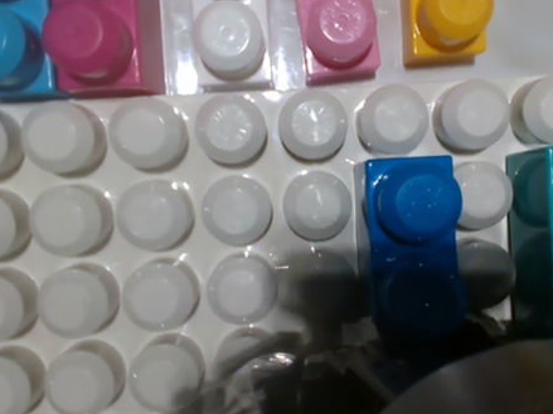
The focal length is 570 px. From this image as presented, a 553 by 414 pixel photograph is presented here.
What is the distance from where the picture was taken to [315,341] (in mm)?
233

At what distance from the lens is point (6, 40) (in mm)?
201

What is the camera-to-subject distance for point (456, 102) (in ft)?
0.713

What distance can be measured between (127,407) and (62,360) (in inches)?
1.25

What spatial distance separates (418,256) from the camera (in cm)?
18.6

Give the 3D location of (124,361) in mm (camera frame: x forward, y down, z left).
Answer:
(232, 61, 60)

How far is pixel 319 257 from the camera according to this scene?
232 millimetres

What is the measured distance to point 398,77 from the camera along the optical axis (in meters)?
0.251

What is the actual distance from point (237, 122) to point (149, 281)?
7.0 cm

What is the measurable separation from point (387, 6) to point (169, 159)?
0.385 feet

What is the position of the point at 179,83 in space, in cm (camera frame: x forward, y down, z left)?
(25.0, -5.3, 4.2)

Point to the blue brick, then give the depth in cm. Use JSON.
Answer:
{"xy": [412, 247], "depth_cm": 18.8}

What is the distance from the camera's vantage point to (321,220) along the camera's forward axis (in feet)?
0.740

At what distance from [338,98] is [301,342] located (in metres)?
0.100

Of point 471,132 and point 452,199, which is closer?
point 452,199

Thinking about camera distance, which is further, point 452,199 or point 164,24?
point 164,24

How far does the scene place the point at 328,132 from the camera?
221mm

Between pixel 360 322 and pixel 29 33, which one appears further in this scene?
pixel 360 322
